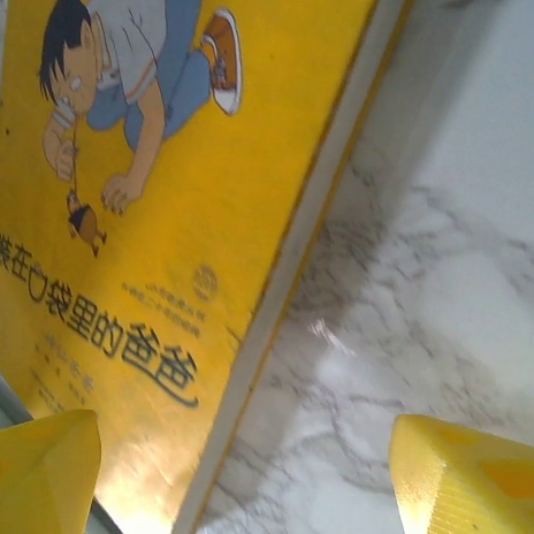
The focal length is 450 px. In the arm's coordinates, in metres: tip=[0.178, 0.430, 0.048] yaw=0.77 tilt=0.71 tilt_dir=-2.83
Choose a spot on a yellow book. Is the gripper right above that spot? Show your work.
Yellow book: pixel (180, 116)
Where the gripper would land: (324, 384)
Offset right in the picture ≈ -0.034 m
Offset up in the picture ≈ 0.069 m
Picture right, in the arm's axes = (cos(yaw), sin(yaw)) = (cos(0.77), sin(0.77)) = (0.718, 0.696)
Picture up, in the arm's axes = (-sin(yaw), cos(yaw)) = (-0.696, 0.718)
Move = offset right × picture right + offset up × picture up = -0.034 × (0.718, 0.696) + 0.069 × (-0.696, 0.718) = (-0.072, 0.026) m
Goal = tip + move = (0.178, 0.430) + (-0.072, 0.026) = (0.106, 0.456) m
Length of the move = √((-0.072)² + 0.026²) = 0.077 m
Lined up (within 0.02 m)? 0.077 ≥ 0.02, so no
